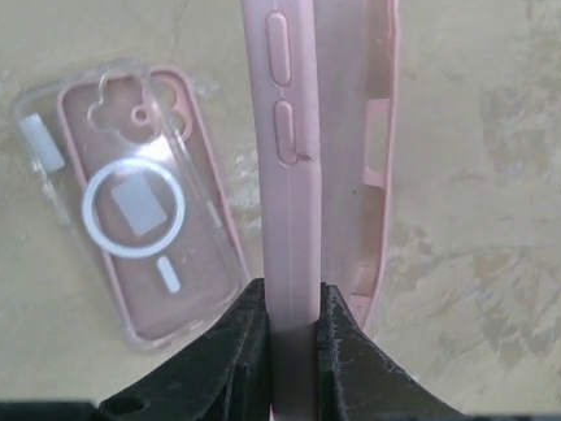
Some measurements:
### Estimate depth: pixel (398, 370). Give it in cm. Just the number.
8.7

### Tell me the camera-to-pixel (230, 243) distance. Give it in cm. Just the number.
34.7

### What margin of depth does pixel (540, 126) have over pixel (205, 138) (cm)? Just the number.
12.4

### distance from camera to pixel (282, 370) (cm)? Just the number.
12.2

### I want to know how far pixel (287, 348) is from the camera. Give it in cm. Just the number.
12.0

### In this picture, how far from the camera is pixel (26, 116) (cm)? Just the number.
30.7

